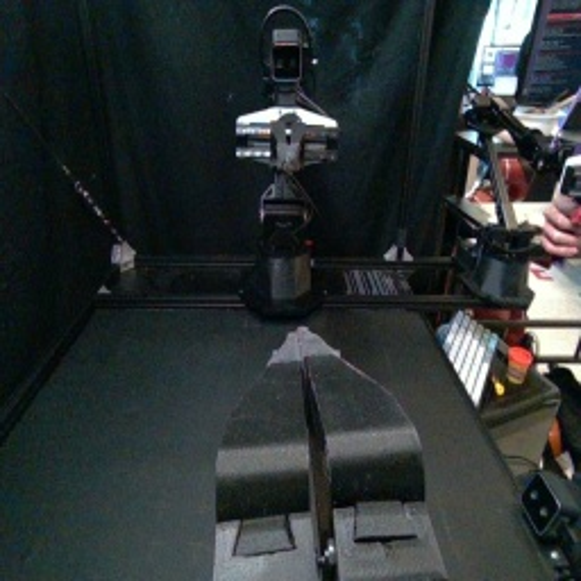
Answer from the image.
I'm trying to tell which is farther from the camera, the spot at (x=257, y=339) or the spot at (x=427, y=420).
Answer: spot at (x=257, y=339)
Which of the two, the spot at (x=112, y=309) or the spot at (x=150, y=371), is further from the camera?
Answer: spot at (x=112, y=309)
Which is the far one, the spot at (x=191, y=162) or the spot at (x=532, y=500)?
Answer: spot at (x=191, y=162)
Depth estimate for the spot at (x=191, y=504), please. (in inches) Round it. Leave out the unit.
Answer: 17
What's the spatial distance between the spot at (x=150, y=371) and the spot at (x=112, y=309), in inches? Round it. Leave out the unit.
Answer: 8
